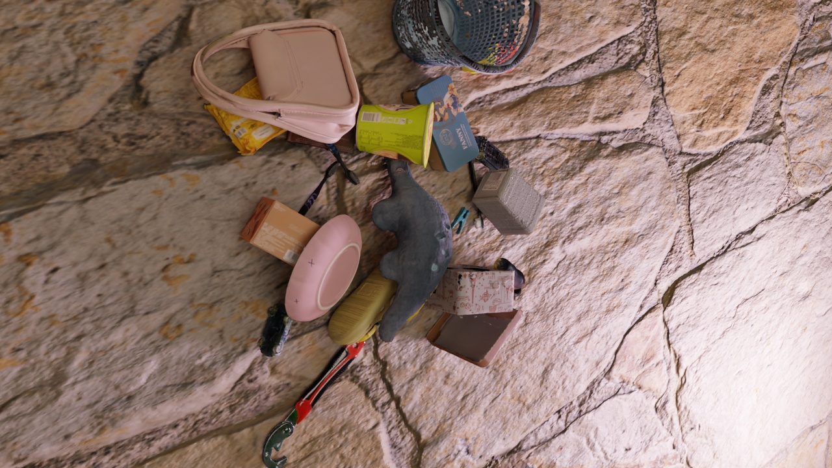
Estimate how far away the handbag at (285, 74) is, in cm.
89.1
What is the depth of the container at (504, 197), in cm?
119.3
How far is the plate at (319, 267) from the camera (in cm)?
97.6
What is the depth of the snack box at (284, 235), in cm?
95.3
